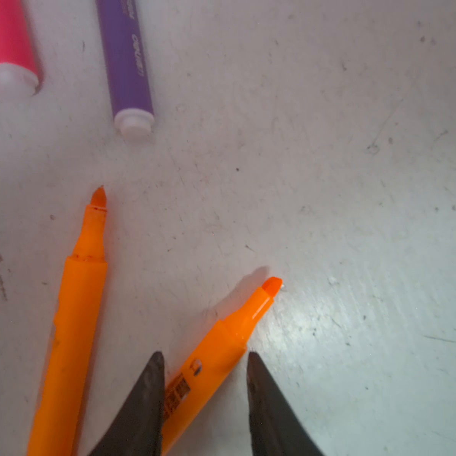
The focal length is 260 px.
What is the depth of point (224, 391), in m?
0.104
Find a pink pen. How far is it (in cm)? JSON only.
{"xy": [0, 15], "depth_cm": 9.6}
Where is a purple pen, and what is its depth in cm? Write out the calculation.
Position in the image: (127, 72)
Opposite edges: (106, 70), (145, 64)
Apparent span = sqrt((145 - 106)^2 + (70 - 64)^2) = 39 px
Real span: about 1.5 cm
Depth = focal length * real span / apparent span = 260 * 1.5 / 39 = 10.0 cm
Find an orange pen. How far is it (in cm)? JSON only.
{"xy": [208, 366], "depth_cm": 9.2}
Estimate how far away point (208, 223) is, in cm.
10.6
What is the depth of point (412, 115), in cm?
11.2
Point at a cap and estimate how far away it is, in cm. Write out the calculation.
Position in the image: (15, 81)
Opposite edges: (14, 64), (14, 98)
Apparent span = 98 - 64 = 34 px
Real span: about 1.3 cm
Depth = focal length * real span / apparent span = 260 * 1.3 / 34 = 9.9 cm
